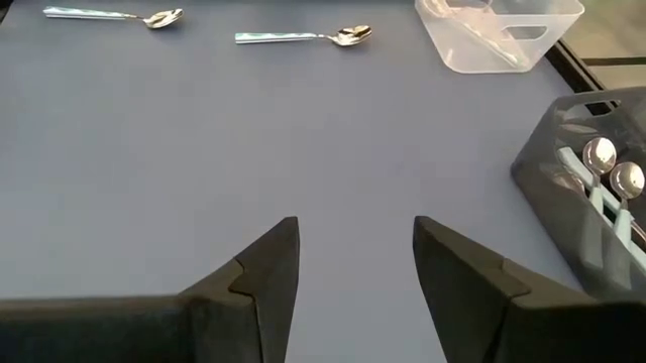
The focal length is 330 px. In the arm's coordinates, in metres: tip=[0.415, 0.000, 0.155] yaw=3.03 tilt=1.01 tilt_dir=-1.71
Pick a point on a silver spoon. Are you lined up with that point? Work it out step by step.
Silver spoon: at (600, 152)
Going straight down, the gripper lands at: (324, 343)
Error right in the picture ~ 0.274 m
Error up in the picture ~ 0.172 m
Picture right, in the arm's axes = (cos(yaw), sin(yaw)) = (cos(3.03), sin(3.03)) = (-0.994, 0.111)
Picture up, in the arm's axes = (-sin(yaw), cos(yaw)) = (-0.111, -0.994)
Move = error right * picture right + error up * picture up = 0.274 * (-0.994, 0.111) + 0.172 * (-0.111, -0.994) = (-0.291, -0.141) m
Target = tip + move = (0.415, 0.000) + (-0.291, -0.141) = (0.124, -0.141) m
Length of the move = sqrt((-0.291)**2 + (-0.141)**2) = 0.323 m
Lined up (within 0.02 m)? 0.323 >= 0.02, so no
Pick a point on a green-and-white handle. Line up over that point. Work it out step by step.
Green-and-white handle: at (245, 38)
Going straight down, the gripper lands at: (324, 343)
Error right in the picture ~ -0.105 m
Error up in the picture ~ 0.357 m
Picture right, in the arm's axes = (cos(yaw), sin(yaw)) = (cos(3.03), sin(3.03)) = (-0.994, 0.111)
Picture up, in the arm's axes = (-sin(yaw), cos(yaw)) = (-0.111, -0.994)
Move = error right * picture right + error up * picture up = -0.105 * (-0.994, 0.111) + 0.357 * (-0.111, -0.994) = (0.065, -0.367) m
Target = tip + move = (0.415, 0.000) + (0.065, -0.367) = (0.480, -0.367) m
Length of the move = sqrt(0.065**2 + (-0.367)**2) = 0.373 m
Lined up before the move (within 0.02 m)? 0.373 >= 0.02, so no
